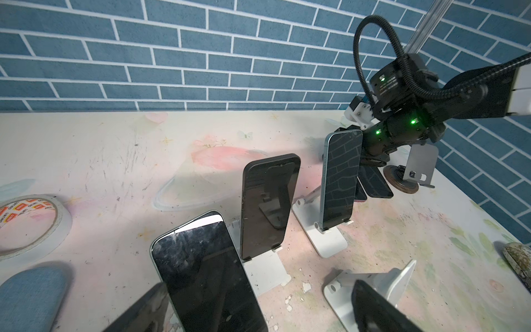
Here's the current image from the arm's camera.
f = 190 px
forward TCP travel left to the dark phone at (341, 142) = 0.200 m
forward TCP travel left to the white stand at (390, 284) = 0.073 m
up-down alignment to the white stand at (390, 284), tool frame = 0.098 m down
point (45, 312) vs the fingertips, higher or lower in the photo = lower
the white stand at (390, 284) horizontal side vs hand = right
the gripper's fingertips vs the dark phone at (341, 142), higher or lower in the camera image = lower
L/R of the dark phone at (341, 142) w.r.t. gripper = right
